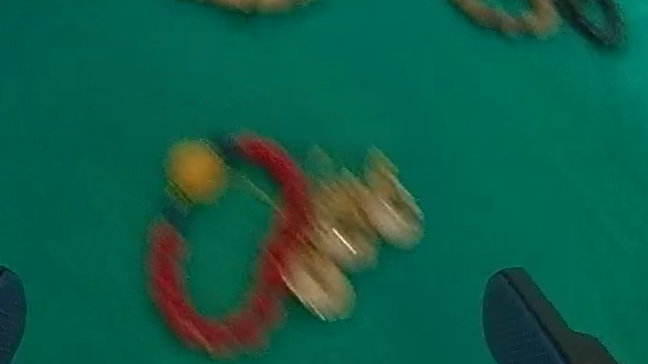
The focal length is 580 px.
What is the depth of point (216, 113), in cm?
22.3
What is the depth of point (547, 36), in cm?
30.2
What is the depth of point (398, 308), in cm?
19.6
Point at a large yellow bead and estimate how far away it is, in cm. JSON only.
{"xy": [196, 169], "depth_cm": 19.5}
